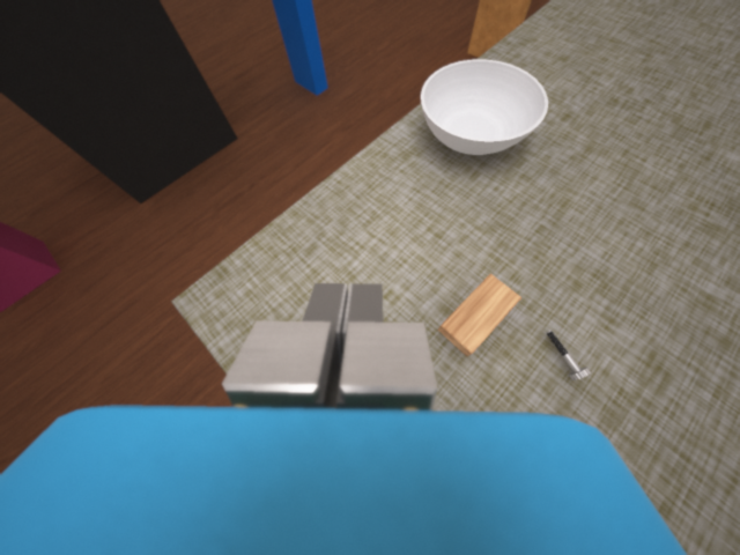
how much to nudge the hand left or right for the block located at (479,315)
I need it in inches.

Right: 3.7 in.

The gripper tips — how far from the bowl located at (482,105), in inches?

Approximately 13.7 in.

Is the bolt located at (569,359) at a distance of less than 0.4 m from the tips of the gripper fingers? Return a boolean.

True

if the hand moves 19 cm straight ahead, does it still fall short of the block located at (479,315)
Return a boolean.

False

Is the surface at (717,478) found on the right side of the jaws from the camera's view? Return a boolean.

True

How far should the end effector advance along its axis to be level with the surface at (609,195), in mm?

Approximately 207 mm.

